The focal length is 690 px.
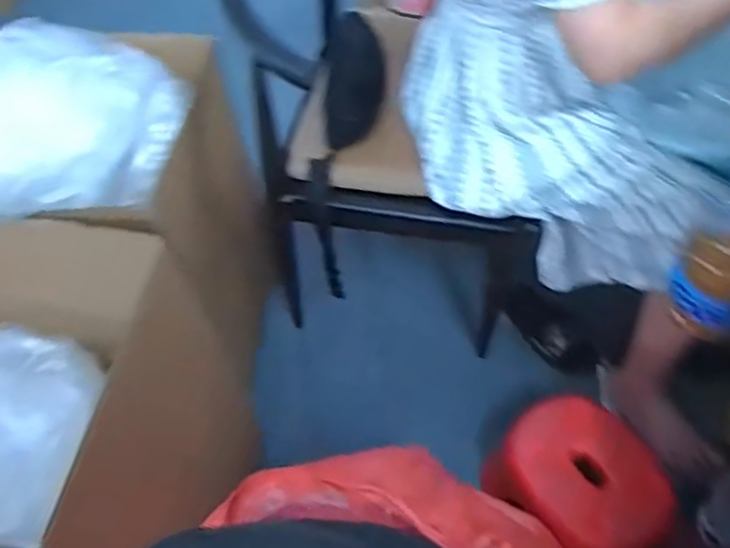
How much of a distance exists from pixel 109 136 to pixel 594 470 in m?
0.84

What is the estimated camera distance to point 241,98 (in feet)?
3.34

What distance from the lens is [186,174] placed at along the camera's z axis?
3.324 ft

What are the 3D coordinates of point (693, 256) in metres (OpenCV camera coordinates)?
(0.347, -0.018, 0.717)

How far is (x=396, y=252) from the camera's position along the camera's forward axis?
4.286 ft

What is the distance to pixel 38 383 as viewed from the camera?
37.66 inches

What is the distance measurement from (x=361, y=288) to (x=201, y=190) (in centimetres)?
40.3

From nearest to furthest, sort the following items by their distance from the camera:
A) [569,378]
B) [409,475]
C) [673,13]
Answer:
[673,13], [409,475], [569,378]

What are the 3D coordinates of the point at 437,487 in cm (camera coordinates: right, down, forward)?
(8.3, 24.2, 79.4)

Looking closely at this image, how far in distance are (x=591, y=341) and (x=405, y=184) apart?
47.1 centimetres

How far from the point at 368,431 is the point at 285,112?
615 millimetres

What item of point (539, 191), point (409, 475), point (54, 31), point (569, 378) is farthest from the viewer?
point (569, 378)

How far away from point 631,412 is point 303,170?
2.217 feet

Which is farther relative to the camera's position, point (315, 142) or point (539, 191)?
point (315, 142)

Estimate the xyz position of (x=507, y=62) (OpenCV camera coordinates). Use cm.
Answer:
(18.7, -27.7, 88.7)

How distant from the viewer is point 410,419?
4.332 feet

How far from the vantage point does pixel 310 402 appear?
134.2 centimetres

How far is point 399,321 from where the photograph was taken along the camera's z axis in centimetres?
132.3

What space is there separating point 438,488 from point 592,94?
1.991 feet

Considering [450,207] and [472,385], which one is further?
[472,385]

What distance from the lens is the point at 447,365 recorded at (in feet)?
4.30

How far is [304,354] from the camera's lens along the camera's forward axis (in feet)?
4.40

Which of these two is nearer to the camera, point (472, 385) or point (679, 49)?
point (679, 49)
